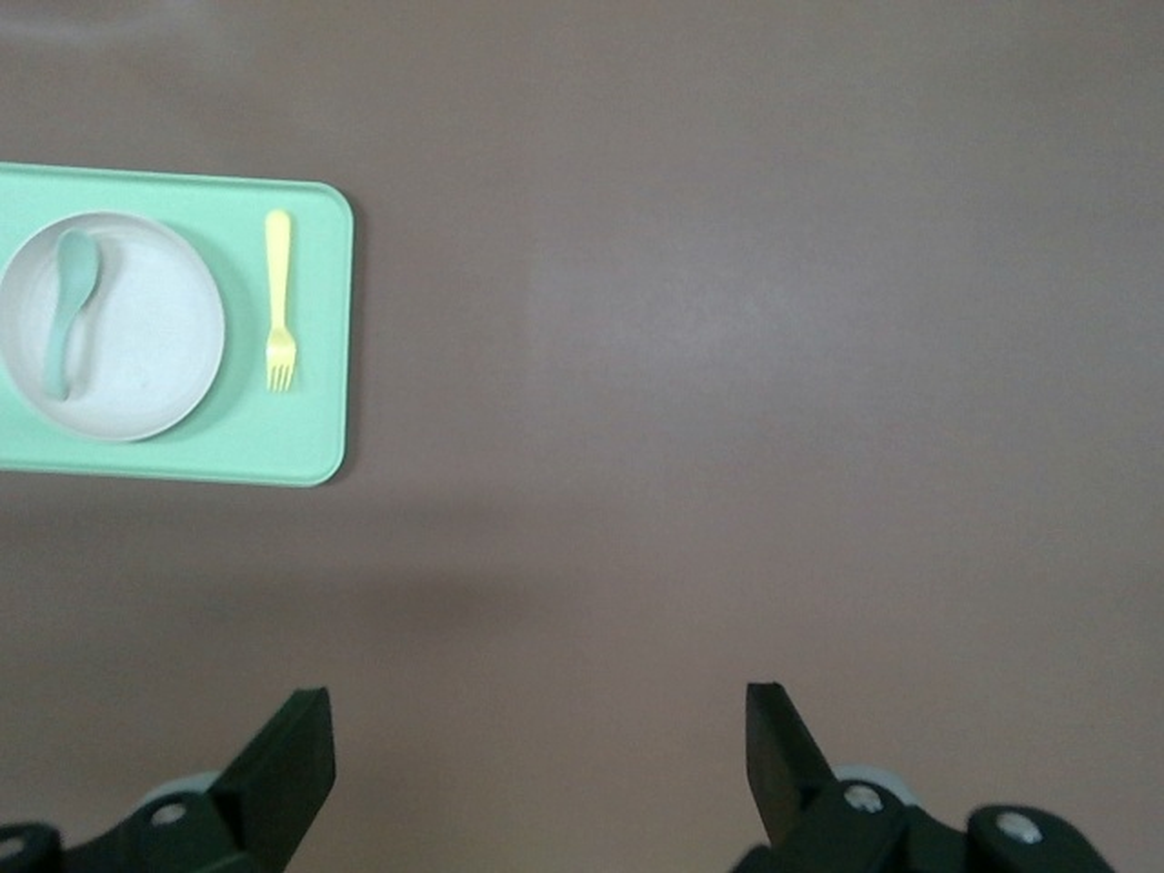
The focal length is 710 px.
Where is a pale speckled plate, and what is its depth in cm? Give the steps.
Location: (146, 346)
Endpoints: (112, 211), (112, 441)
Span in the image = 441 - 211 = 230 px
Actual span ~ 19.9 cm
Distance from the camera = focal length * actual span / span in the image = 710 * 19.9 / 230 = 61.4 cm
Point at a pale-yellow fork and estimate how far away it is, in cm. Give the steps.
Location: (279, 301)
Endpoints: (280, 209), (282, 391)
Span in the image = sqrt((282 - 280)**2 + (391 - 209)**2) = 182 px
Actual span ~ 16.0 cm
Distance from the camera = focal length * actual span / span in the image = 710 * 16.0 / 182 = 62.4 cm
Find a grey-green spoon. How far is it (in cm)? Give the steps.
Location: (70, 310)
Endpoints: (63, 399), (81, 231)
Span in the image = sqrt((81 - 63)**2 + (399 - 231)**2) = 169 px
Actual span ~ 14.8 cm
Distance from the camera = focal length * actual span / span in the image = 710 * 14.8 / 169 = 62.2 cm
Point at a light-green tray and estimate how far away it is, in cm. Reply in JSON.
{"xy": [308, 439], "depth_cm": 63.0}
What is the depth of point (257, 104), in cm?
61.6
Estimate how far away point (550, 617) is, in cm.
64.3
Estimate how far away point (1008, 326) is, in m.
0.631
